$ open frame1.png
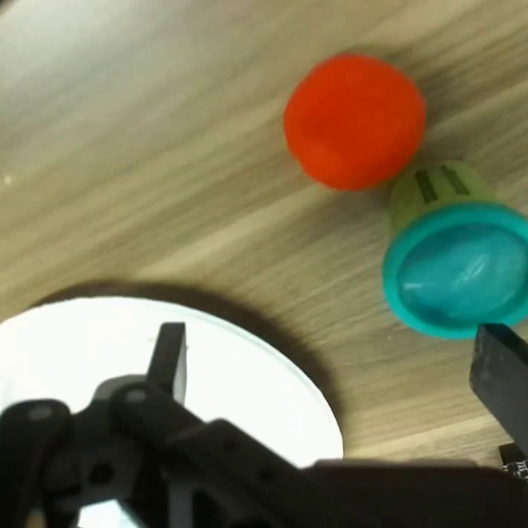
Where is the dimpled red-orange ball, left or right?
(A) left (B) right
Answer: (B)
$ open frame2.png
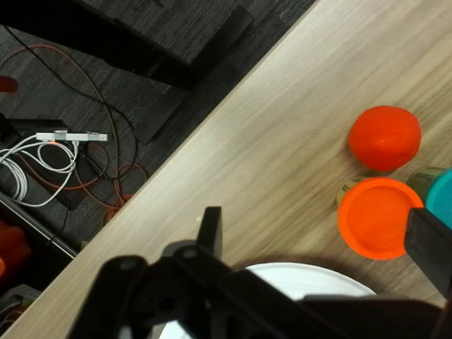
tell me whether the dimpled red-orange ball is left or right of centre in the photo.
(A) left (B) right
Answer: (B)
